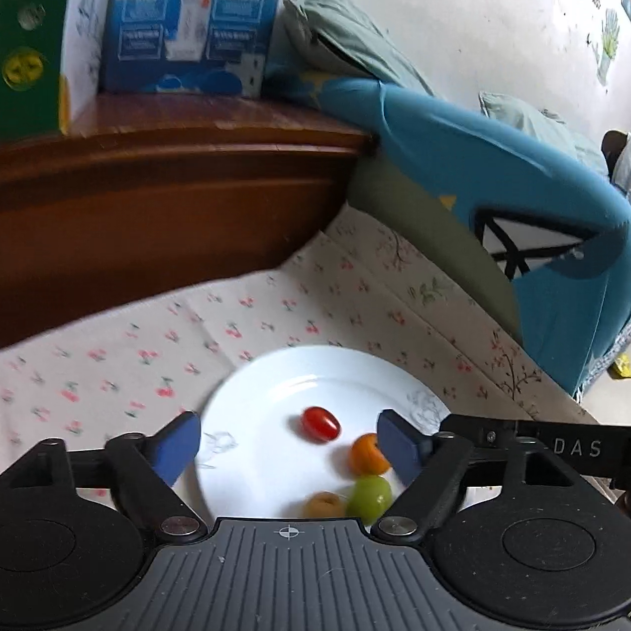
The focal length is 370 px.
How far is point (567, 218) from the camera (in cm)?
21.3
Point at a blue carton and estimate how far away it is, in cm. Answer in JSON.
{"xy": [189, 39], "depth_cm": 38.1}
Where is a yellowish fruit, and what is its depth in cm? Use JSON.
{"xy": [325, 503], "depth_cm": 21.3}
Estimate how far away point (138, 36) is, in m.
0.37
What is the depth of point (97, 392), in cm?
25.5
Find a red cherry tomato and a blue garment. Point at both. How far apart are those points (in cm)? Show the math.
Red cherry tomato: at (321, 423), depth: about 25.6 cm
Blue garment: at (513, 182), depth: about 24.4 cm
Gap across the image: about 24.3 cm
Depth gap = 25.6 - 24.4 = 1.2 cm
Distance = sqrt(gap across the image^2 + depth gap^2) = sqrt(24.3^2 + 1.2^2) = 24.3 cm
